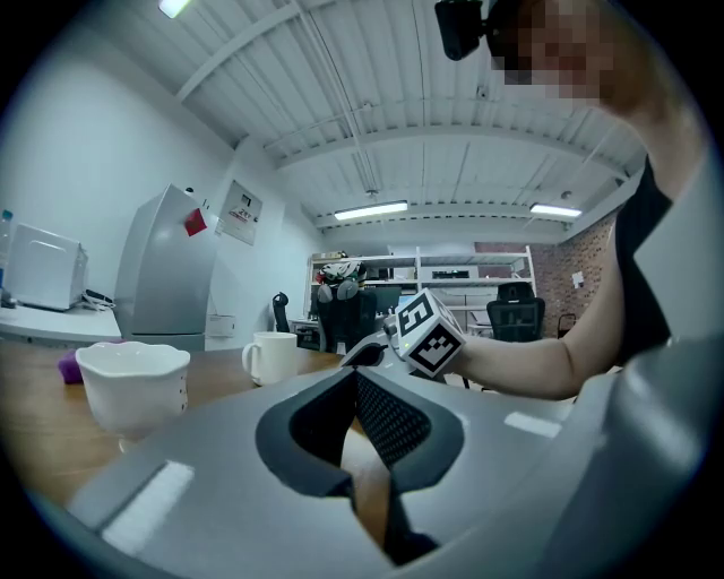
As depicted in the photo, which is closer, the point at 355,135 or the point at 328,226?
the point at 355,135

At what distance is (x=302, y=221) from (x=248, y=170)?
1337mm

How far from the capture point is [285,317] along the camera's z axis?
7.003 ft

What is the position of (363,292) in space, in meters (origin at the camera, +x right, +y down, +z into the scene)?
(0.012, 0.037, 1.130)

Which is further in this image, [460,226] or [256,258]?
[460,226]

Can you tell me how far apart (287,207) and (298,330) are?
191.2 centimetres

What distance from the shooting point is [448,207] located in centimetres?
272.4

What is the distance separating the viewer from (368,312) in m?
1.167

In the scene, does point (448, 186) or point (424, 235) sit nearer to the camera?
point (448, 186)

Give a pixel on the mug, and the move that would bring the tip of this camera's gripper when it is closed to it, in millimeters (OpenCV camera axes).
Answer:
(270, 357), offset (-160, 66, 144)

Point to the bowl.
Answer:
(135, 385)

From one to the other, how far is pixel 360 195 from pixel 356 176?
0.430m

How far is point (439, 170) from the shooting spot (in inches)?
79.01

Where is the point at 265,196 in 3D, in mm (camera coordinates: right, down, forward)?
(-1171, -1103, 1773)

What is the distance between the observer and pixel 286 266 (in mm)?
2383

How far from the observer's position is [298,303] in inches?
105.36

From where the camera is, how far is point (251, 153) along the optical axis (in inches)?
57.54

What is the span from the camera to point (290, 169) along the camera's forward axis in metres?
1.899

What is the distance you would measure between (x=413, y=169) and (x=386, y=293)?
5.820 feet
